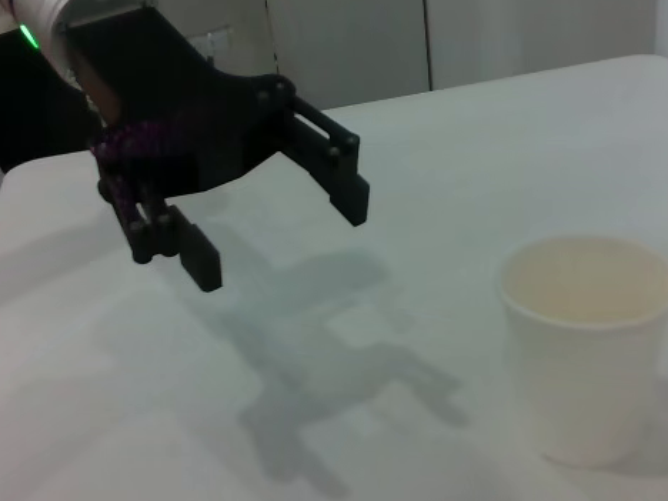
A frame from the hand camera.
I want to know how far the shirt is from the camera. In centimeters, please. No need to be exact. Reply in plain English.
I can't spot any shirt.
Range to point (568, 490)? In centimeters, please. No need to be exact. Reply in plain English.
Estimated at 36 centimetres.
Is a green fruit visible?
No
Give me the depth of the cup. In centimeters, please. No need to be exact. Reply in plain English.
Somewhere near 33 centimetres.
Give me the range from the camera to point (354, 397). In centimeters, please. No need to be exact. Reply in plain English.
43 centimetres or so.
